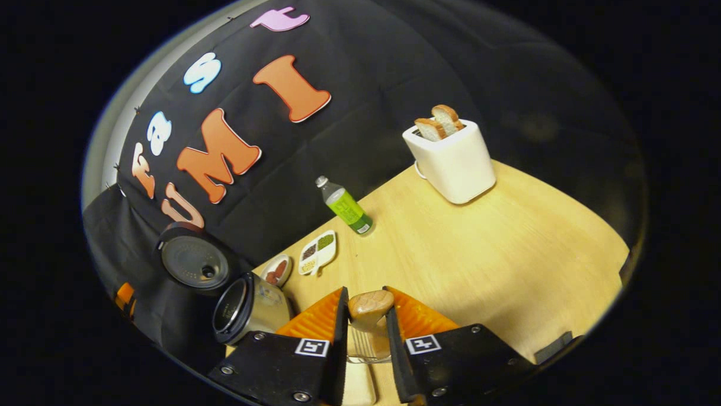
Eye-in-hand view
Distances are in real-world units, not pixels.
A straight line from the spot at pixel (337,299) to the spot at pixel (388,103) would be 67.0 cm long.
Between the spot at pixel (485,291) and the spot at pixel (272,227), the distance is 80.2 cm.
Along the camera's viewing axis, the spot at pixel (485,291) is 19.4 cm out.
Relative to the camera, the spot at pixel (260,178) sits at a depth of 65.0 cm.
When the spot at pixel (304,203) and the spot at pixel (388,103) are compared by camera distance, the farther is the spot at pixel (304,203).
